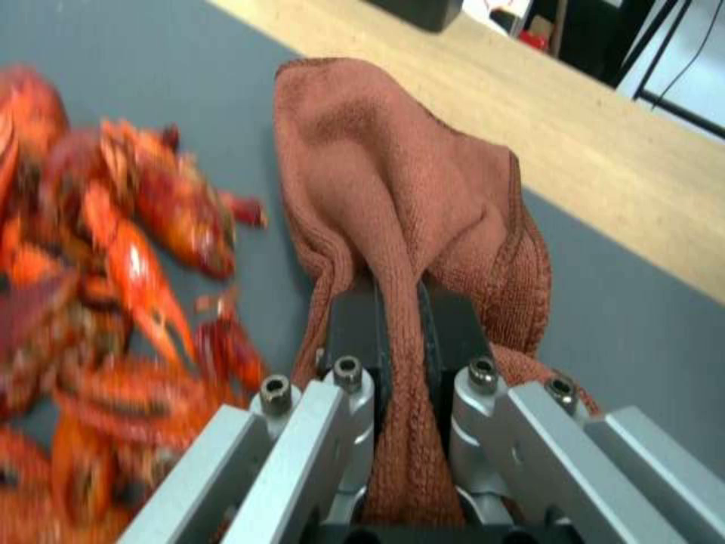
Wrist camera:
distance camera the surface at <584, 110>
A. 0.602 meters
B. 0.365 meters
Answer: B. 0.365 meters
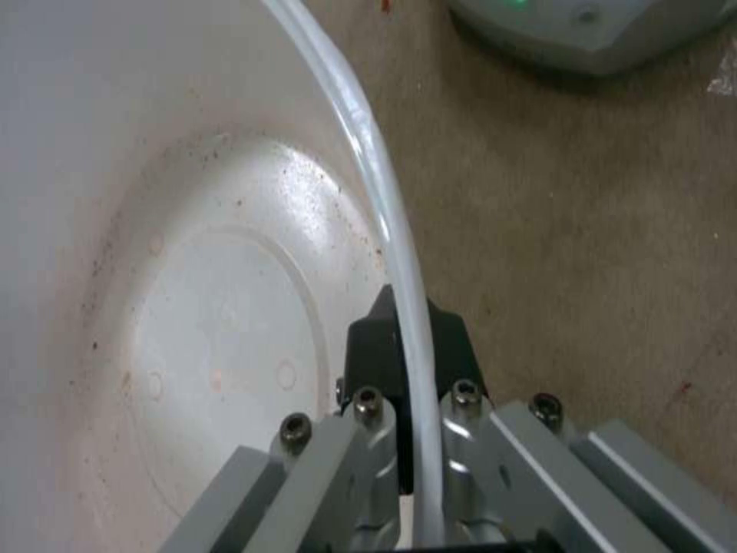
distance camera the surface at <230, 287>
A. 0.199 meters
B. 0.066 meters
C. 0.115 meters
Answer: A. 0.199 meters
